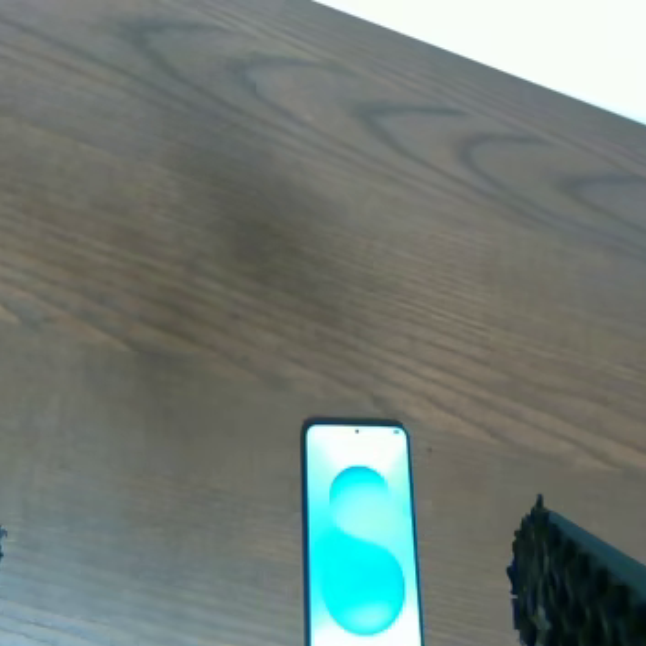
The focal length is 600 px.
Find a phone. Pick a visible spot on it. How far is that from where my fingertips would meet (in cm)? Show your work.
Where the fingertips would meet: at (255, 540), depth ~ 9.5 cm
Phone: at (363, 610), depth ~ 36.8 cm
Ahead = object depth - fingertip depth = 36.8 - 9.5 = 27.3 cm
Right of the fingertips ~ 6.4 cm
Down from the fingertips ~ 14.0 cm
Straight-line distance = sqrt(ahead**2 + right**2 + down**2) = sqrt(27.3**2 + 6.4**2 + 14.0**2) = 31.3 cm
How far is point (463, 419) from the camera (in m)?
0.431
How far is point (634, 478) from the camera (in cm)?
45.2
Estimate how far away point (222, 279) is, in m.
0.418
